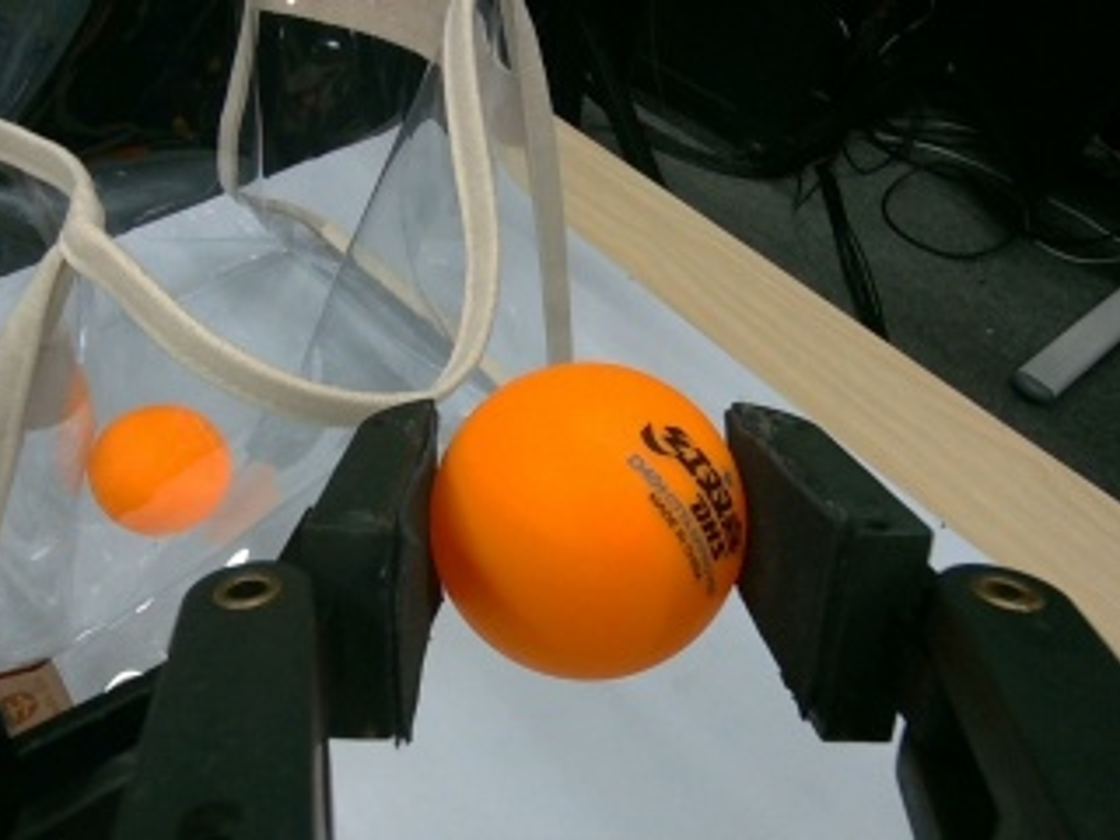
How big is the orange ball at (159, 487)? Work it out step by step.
Actual span ~ 3.8 cm
Edges: (159, 407), (159, 533)
Span in pixels = 533 - 407 = 126 px
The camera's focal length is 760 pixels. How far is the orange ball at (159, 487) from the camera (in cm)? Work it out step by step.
Depth = focal length * actual span / span in pixels = 760 * 3.8 / 126 = 22.9 cm
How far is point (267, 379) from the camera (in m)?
0.146
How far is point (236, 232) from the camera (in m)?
0.430
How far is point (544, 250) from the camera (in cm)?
27.2
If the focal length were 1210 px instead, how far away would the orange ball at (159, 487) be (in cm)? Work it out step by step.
Depth = focal length * actual span / span in pixels = 1210 * 3.8 / 126 = 36.5 cm
